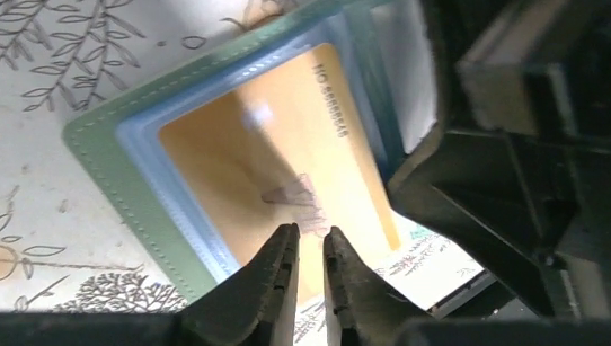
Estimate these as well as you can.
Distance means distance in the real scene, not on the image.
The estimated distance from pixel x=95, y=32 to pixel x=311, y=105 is six centimetres.
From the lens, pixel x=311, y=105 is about fourteen centimetres away.
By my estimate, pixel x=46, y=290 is fifteen centimetres from the camera.
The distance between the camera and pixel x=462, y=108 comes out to nine centimetres.
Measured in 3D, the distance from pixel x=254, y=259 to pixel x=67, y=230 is seven centimetres.
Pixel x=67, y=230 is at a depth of fourteen centimetres.
